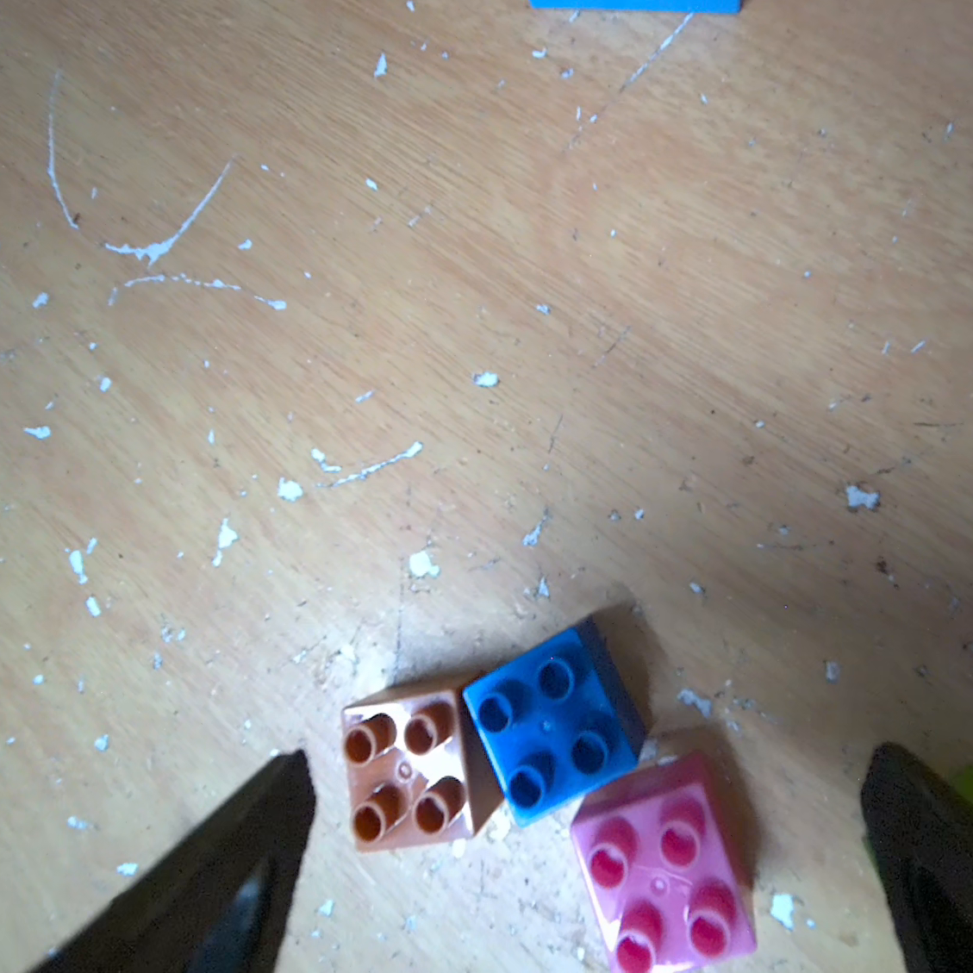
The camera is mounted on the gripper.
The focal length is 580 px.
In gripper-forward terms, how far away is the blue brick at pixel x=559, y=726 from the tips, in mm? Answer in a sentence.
Only counting the approach direction, the blue brick at pixel x=559, y=726 is forward of the fingertip plane by 29 mm.
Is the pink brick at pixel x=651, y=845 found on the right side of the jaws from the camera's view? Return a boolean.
true
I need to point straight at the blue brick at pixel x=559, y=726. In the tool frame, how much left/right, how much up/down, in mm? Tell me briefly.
You'd move 4 mm left and 23 mm down.
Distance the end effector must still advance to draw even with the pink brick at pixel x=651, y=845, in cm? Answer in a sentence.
The approach-axis offset between the TCP and the pink brick at pixel x=651, y=845 is 1.3 cm.
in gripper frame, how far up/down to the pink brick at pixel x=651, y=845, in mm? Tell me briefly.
It's 38 mm down.
